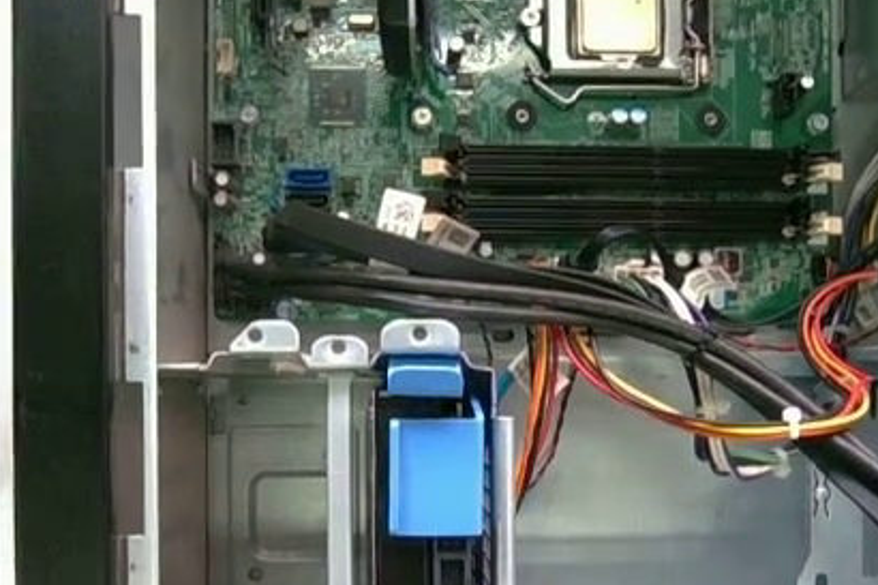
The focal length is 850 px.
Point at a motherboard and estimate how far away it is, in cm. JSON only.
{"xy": [489, 63], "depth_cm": 32.8}
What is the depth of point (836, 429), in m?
0.250
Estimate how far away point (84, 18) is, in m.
0.167
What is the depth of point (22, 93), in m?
0.166
